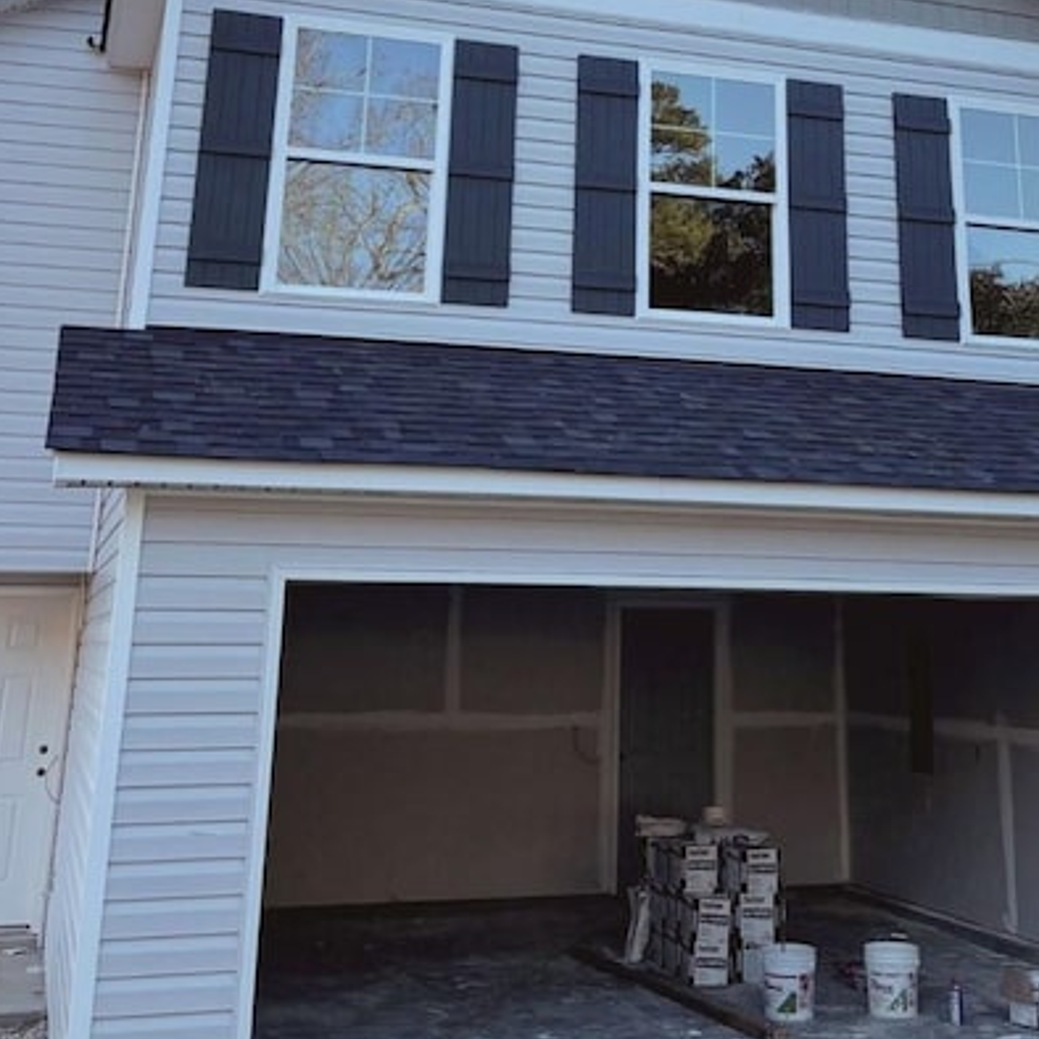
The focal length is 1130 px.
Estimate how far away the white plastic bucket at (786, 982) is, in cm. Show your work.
Edge pixels: (787, 941), (787, 1023)
True size ~ 40.8 cm
Size in the image = 1023 - 941 = 82 px
Distance from the camera = focal length * true size / size in the image = 1130 * 40.8 / 82 = 562.2 cm
